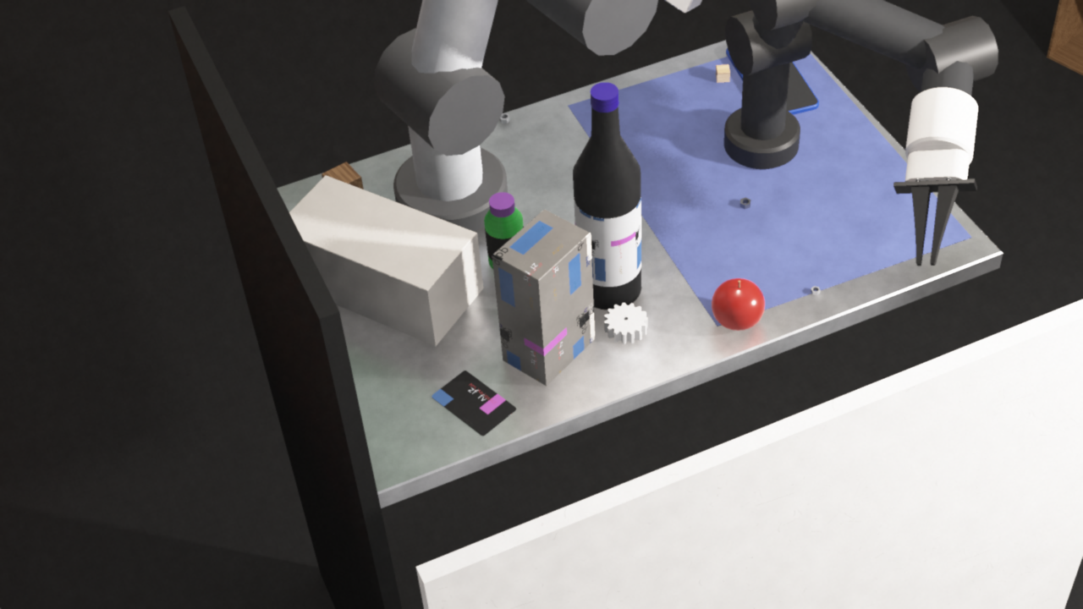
Measured from the camera, the card at (474, 403) is 1.8 meters away.
The picture puts the gear at (625, 323) at a depth of 1.8 meters.
The camera's distance to the block at (722, 74) comes out to 2.2 meters.
The estimated depth of the spot at (699, 440) from the camera is 2.8 meters.
From the viewpoint of this photo, the box at (545, 296) is 1.7 meters away.
Comparing the spot at (74, 244) with the spot at (464, 101), the object at greater depth is the spot at (74, 244).
distance from the gear at (625, 323) to the block at (722, 74) is roughly 0.5 meters
